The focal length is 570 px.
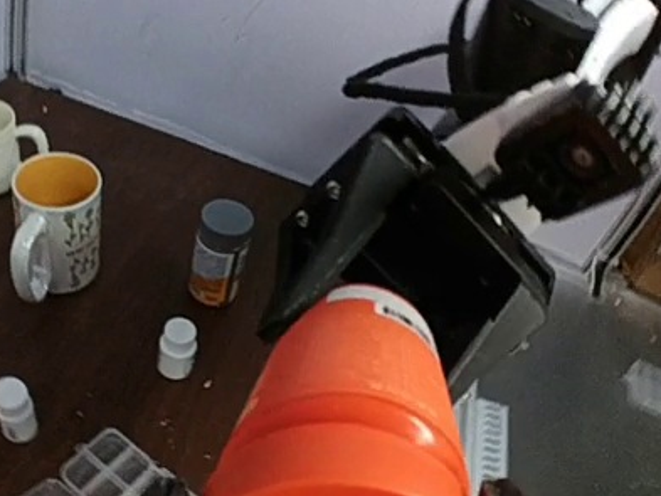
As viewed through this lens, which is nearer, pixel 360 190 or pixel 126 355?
pixel 360 190

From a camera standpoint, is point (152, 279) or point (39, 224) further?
point (152, 279)

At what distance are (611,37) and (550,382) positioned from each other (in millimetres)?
426

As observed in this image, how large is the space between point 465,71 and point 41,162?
0.42 metres

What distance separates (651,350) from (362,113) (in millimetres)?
561

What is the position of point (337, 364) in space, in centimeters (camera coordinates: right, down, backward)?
(0.1, 2.3, -11.3)

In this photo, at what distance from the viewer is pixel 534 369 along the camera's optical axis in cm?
66.0

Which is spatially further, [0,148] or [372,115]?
[372,115]

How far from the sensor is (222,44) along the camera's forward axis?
76.7cm

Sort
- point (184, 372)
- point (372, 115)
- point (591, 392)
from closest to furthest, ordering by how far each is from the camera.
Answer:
1. point (184, 372)
2. point (591, 392)
3. point (372, 115)

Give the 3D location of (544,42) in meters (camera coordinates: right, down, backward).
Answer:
(0.095, -0.090, -0.228)

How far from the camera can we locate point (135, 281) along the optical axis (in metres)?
0.58

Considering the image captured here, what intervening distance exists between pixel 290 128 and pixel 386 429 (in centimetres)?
76.4

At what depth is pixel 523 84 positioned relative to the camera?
0.797ft

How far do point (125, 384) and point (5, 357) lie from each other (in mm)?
119

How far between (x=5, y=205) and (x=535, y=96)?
625mm

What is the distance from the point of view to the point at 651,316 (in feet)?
2.67

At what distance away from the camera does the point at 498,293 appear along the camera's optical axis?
0.21m

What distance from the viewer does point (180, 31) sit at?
769 mm

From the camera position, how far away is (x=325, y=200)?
21.3cm

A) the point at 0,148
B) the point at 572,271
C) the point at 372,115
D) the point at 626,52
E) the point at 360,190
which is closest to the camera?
the point at 360,190

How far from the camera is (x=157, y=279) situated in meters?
0.59

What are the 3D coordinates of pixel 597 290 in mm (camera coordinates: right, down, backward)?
(419, 69, -822)
